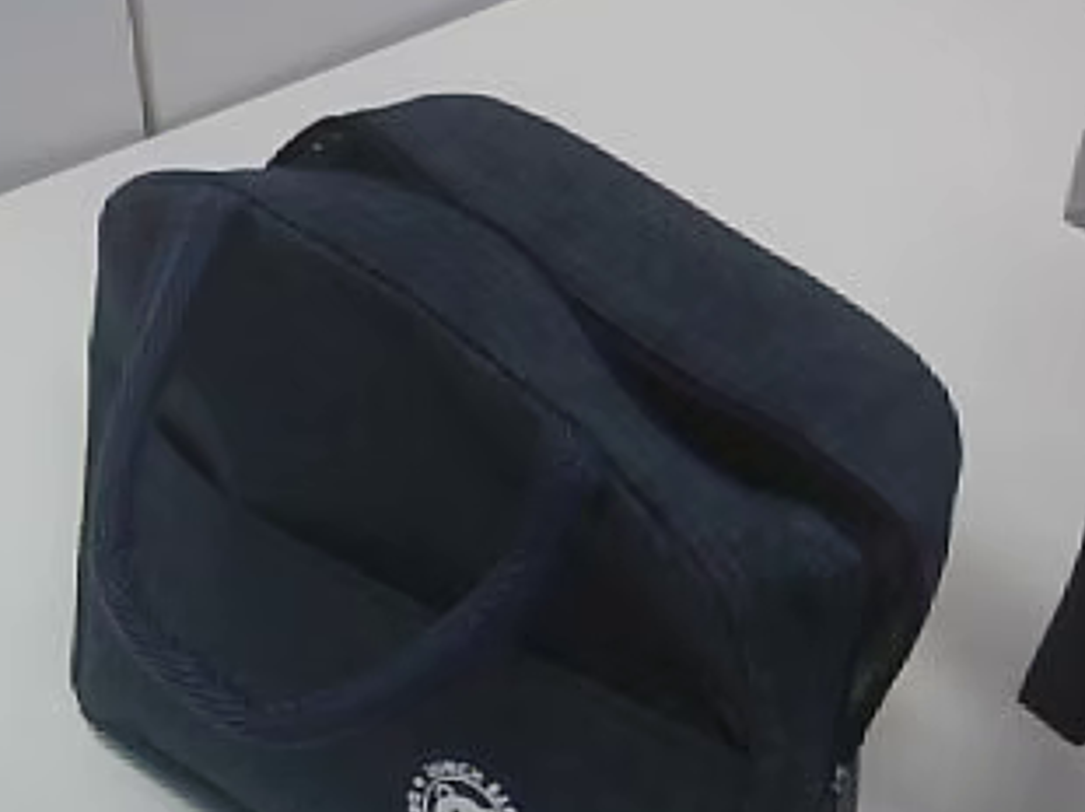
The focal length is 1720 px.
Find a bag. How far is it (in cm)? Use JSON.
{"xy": [516, 516], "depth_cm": 40.0}
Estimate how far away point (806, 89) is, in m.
0.860
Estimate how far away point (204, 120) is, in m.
0.804
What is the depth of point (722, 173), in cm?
80.3
